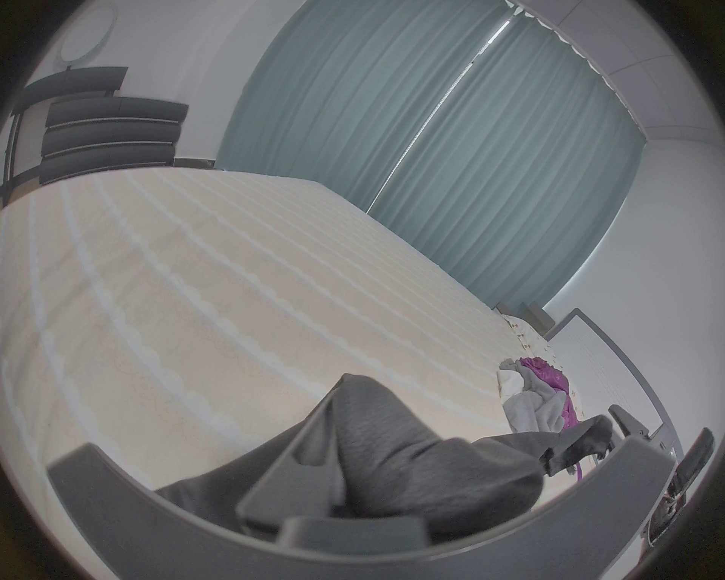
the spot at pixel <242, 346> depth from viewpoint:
6.7 inches
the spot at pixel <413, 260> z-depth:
33.2 inches
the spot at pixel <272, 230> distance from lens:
14.5 inches
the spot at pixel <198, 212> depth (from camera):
10.8 inches
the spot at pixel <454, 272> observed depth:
56.9 inches
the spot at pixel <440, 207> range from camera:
50.3 inches
